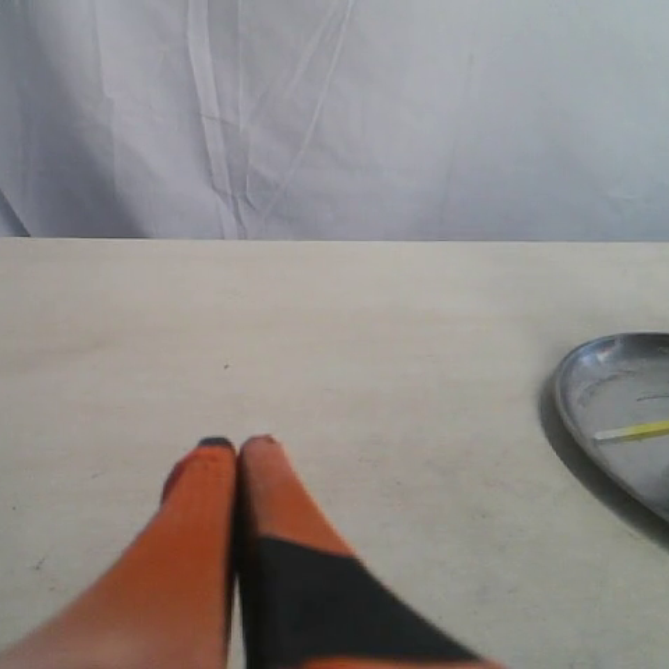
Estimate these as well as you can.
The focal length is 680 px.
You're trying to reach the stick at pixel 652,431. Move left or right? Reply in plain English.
To center on the stick at pixel 652,431, the arm must translate right.

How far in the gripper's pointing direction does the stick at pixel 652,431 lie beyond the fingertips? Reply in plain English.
The remaining forward travel before the fingers are even with the stick at pixel 652,431 is 11.5 inches.

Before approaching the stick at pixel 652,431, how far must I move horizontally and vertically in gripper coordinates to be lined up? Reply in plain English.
To line the gripper up with the stick at pixel 652,431 in its own frame, it should move 10.6 inches right and 6.4 inches down.

